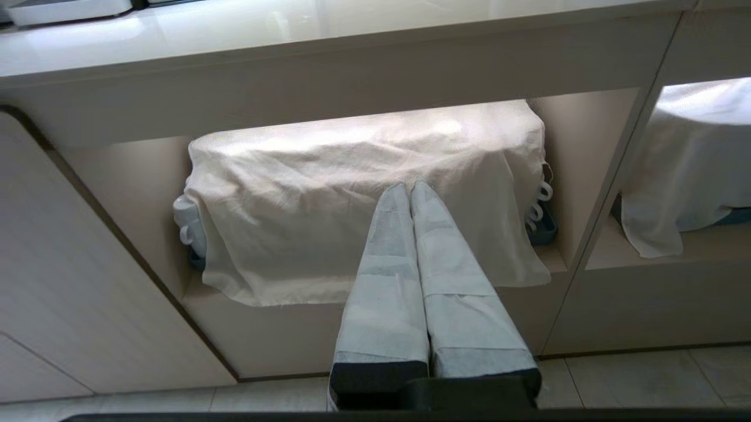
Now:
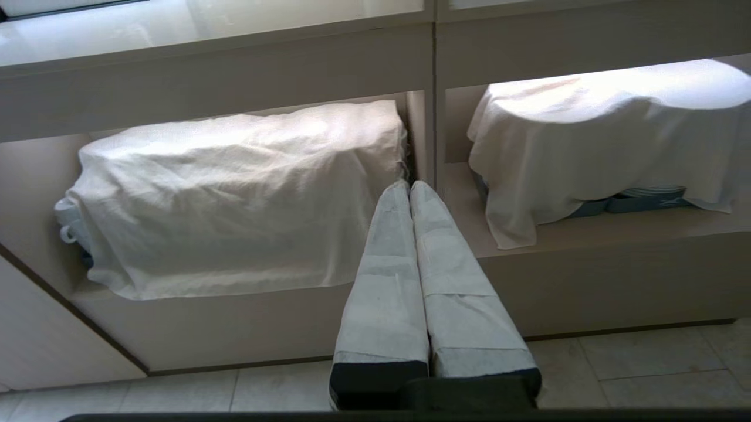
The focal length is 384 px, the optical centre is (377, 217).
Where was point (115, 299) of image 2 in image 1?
[226, 304]
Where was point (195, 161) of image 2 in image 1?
[319, 159]
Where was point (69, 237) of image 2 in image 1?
[187, 237]
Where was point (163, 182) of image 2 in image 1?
[286, 181]
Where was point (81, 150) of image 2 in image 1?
[190, 145]
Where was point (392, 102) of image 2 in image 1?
[524, 100]
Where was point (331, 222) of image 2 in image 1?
[470, 226]
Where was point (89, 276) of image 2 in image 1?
[203, 280]
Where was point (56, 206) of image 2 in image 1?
[175, 205]
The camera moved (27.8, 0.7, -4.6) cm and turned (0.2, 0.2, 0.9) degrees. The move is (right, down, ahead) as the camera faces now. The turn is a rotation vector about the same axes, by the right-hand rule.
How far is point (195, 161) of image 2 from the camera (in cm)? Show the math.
Same point in image 1: (319, 159)
Lens distortion: small
Corrected for the turn = (319, 159) rotated by (-0.2, -0.2, -0.9) degrees = (317, 161)
Parallax in x = 317 − 195 = 122 px
Pixels from centre = 317 − 377 = -60 px
Depth = (focal length × move right − pixels from centre × move ahead) ÷ parallax = (384 × 27.8 − (-60) × (-4.6)) ÷ 122 = (10675.2 − 276) ÷ 122 = 10399.2 ÷ 122 = 85.2 cm
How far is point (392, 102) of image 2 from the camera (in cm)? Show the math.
Same point in image 1: (524, 100)
Lens distortion: small
Corrected for the turn = (524, 100) rotated by (-0.2, -0.2, -0.9) degrees = (520, 99)
Parallax in x = 520 − 392 = 128 px
Pixels from centre = 520 − 377 = 143 px
Depth = (focal length × move right − pixels from centre × move ahead) ÷ parallax = (384 × 27.8 − 143 × (-4.6)) ÷ 128 = (10675.2 − (-657.8)) ÷ 128 = 11333 ÷ 128 = 88.5 cm
